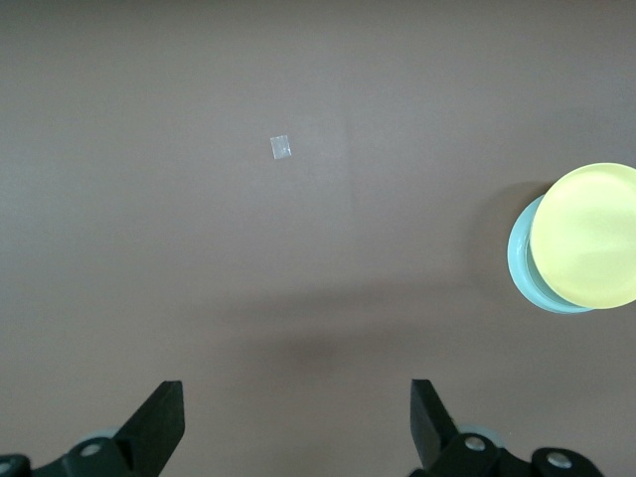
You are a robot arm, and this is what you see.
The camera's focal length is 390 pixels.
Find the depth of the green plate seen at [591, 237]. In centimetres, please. Looks like 47 centimetres.
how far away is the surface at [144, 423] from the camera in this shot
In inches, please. Somewhere near 5 inches.
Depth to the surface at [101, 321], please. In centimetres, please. It's about 56 centimetres away.
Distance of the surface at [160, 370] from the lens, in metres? Approximately 0.57 metres.
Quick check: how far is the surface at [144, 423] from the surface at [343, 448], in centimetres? Somewhere around 53 centimetres.
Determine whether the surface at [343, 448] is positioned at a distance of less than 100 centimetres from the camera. Yep
